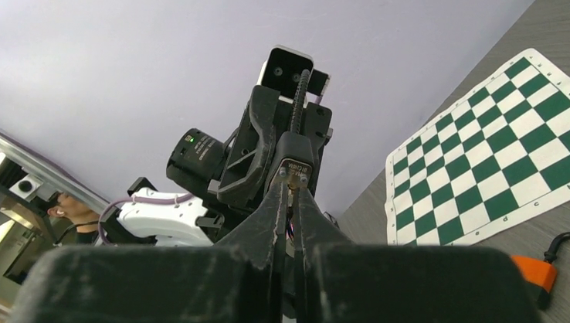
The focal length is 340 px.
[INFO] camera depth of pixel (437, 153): 58 cm.
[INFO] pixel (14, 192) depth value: 69 cm.
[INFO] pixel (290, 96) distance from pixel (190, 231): 22 cm.
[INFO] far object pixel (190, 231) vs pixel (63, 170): Pixel (63, 170).
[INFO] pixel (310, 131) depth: 25 cm.
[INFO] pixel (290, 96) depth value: 31 cm.
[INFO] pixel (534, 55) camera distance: 53 cm.
